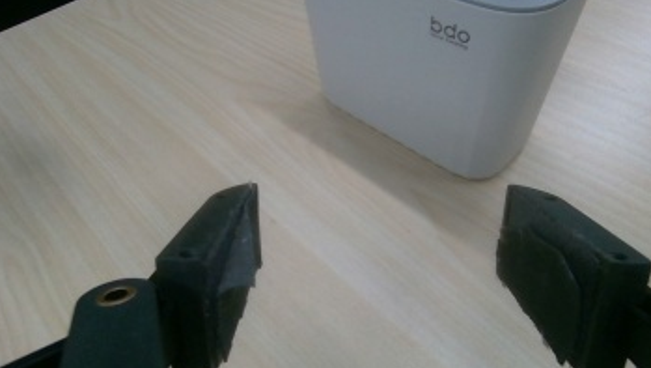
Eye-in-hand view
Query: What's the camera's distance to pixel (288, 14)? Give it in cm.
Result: Approximately 38.9cm.
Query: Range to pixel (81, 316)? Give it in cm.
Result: 6.1cm from the camera.
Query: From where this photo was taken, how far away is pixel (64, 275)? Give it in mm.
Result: Approximately 238mm.
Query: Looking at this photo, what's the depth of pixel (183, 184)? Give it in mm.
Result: Maybe 270mm.
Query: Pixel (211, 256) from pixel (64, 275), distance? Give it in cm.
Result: roughly 21.7cm
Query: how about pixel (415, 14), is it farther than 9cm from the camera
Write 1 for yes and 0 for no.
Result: 1
